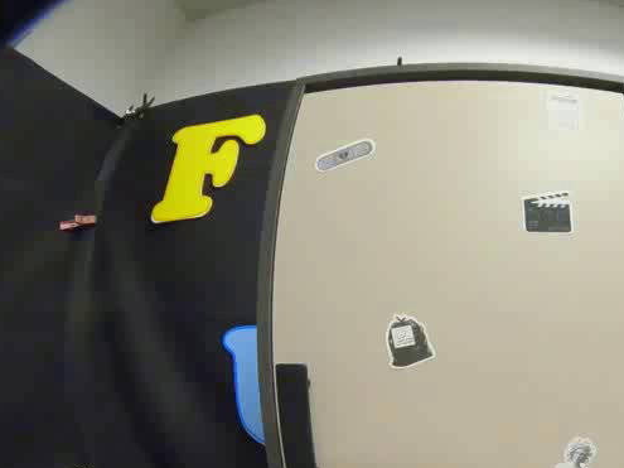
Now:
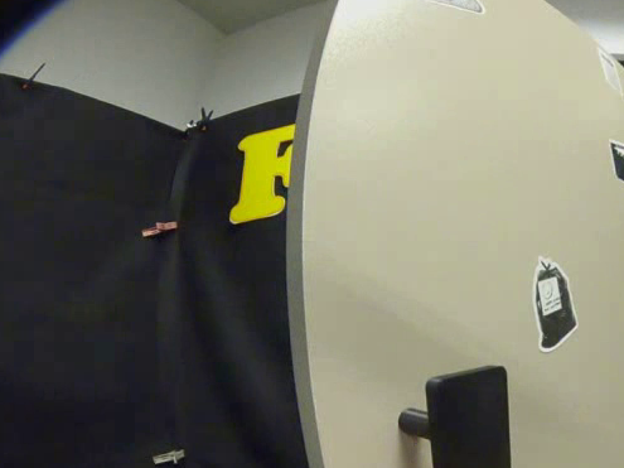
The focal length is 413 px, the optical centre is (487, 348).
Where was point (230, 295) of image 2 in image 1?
[142, 300]
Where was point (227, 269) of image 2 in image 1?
[144, 273]
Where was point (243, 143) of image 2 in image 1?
[178, 135]
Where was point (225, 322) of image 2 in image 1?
[135, 328]
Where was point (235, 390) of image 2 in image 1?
[143, 401]
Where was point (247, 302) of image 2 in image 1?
[159, 308]
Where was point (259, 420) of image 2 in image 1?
[166, 434]
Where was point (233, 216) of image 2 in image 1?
[155, 214]
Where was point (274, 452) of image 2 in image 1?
out of view
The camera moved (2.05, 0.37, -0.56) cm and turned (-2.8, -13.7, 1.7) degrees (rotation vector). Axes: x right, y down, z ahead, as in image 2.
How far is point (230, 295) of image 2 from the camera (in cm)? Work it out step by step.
In image 1: (142, 300)
Lens distortion: too large to triangulate
Estimated depth ≈ 87.8 cm
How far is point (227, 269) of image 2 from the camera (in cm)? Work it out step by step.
In image 1: (144, 273)
Lens distortion: too large to triangulate
Estimated depth ≈ 88.1 cm
